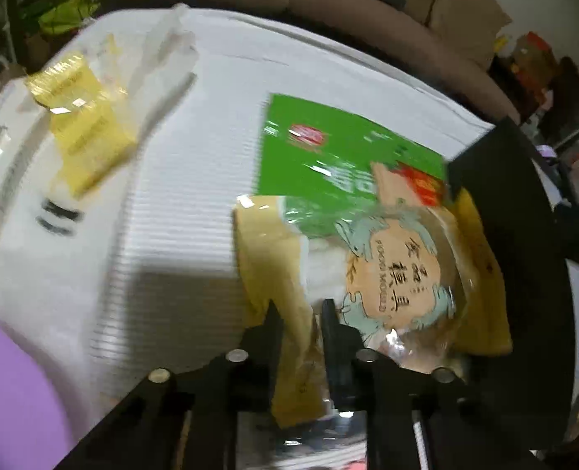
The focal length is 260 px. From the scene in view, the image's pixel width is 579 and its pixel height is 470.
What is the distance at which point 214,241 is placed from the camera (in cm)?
14.3

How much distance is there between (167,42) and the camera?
0.16m

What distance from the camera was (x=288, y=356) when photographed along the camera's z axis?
0.11m

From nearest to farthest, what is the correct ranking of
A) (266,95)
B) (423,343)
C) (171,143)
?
(423,343) < (171,143) < (266,95)

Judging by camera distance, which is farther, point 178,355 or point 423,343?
point 423,343

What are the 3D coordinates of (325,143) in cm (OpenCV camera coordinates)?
(2.8, -7.2, 19.2)

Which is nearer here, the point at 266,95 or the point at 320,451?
the point at 320,451

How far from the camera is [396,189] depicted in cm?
19.4

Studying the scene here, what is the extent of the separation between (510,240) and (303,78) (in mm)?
249

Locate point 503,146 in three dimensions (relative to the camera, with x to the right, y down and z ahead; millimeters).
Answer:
(203, -87, 170)

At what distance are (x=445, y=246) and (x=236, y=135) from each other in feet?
0.55

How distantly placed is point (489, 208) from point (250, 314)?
22.7cm

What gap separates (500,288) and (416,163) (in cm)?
13.9

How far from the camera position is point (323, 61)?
0.25 m

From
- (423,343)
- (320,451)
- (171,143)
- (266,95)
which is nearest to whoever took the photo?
(320,451)

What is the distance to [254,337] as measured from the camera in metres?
0.09

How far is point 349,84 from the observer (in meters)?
0.25

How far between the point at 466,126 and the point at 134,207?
0.47 meters

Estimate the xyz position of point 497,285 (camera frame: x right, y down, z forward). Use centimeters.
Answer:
(17.1, 4.0, 15.8)

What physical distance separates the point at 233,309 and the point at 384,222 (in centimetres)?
10.0

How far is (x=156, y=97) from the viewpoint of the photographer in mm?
160

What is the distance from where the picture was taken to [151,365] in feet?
0.35

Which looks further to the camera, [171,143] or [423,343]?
[171,143]
